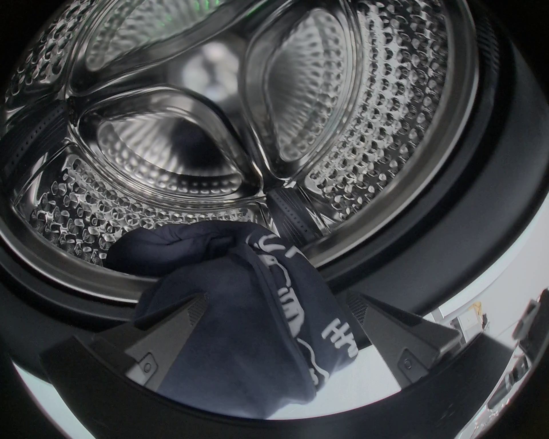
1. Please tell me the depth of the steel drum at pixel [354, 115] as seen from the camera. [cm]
Approximately 18.9 cm.
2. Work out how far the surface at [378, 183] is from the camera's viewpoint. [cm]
About 17.3 cm.
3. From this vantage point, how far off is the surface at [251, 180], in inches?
It's roughly 11.3 in from the lens.
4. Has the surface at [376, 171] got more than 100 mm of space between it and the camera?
yes
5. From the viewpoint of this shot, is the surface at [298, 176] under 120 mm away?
no
